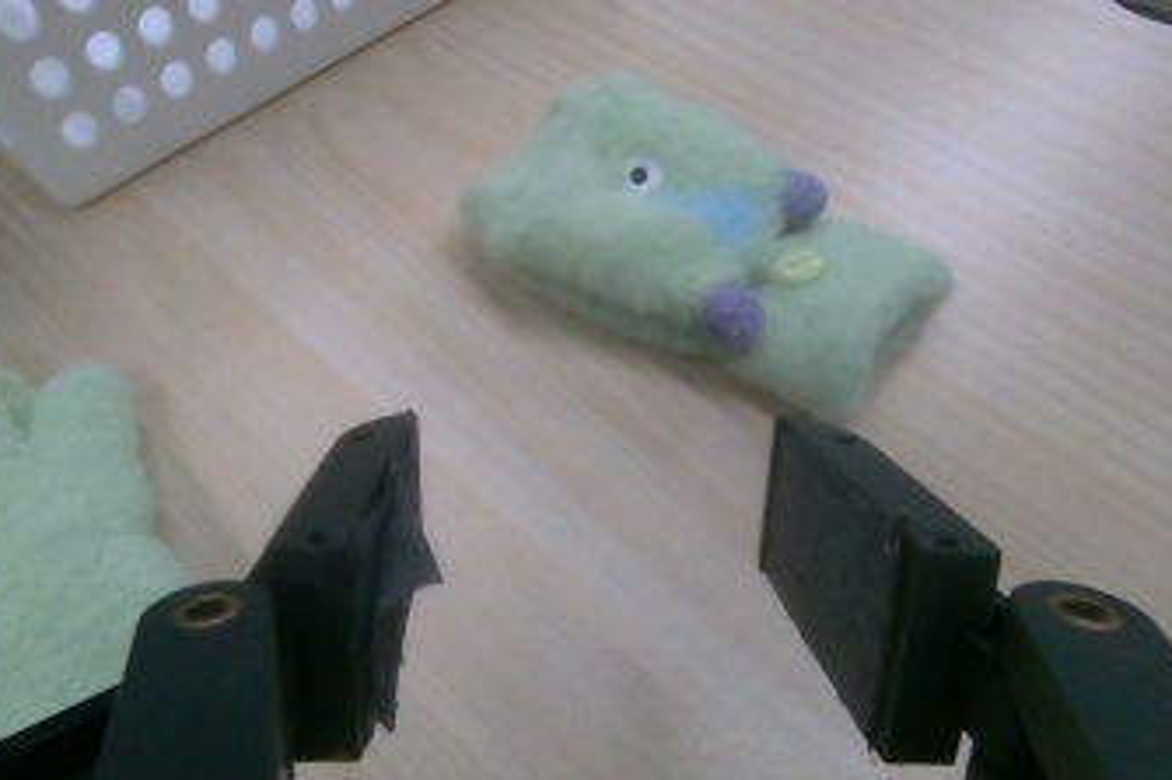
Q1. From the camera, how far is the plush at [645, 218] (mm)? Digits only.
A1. 181

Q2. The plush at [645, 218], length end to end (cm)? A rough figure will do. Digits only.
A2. 11

